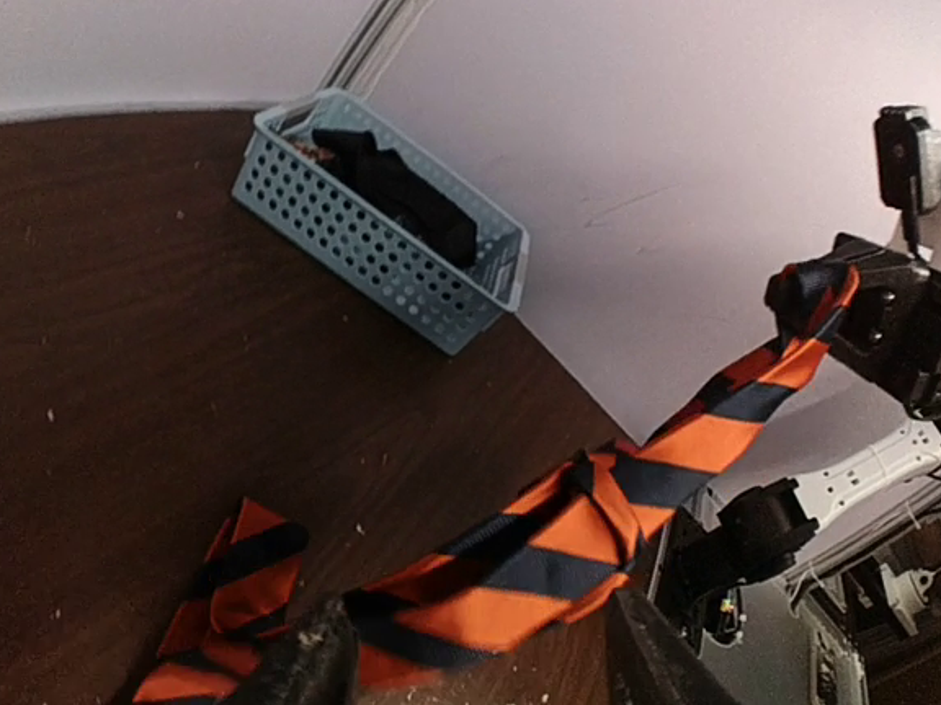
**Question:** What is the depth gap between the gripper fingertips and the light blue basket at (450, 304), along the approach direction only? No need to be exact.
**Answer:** about 40 centimeters

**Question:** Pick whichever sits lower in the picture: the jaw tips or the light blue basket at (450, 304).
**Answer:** the jaw tips

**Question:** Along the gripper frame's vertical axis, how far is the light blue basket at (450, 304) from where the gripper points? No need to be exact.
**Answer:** 10 centimeters down

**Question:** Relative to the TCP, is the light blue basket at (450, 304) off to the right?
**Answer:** no

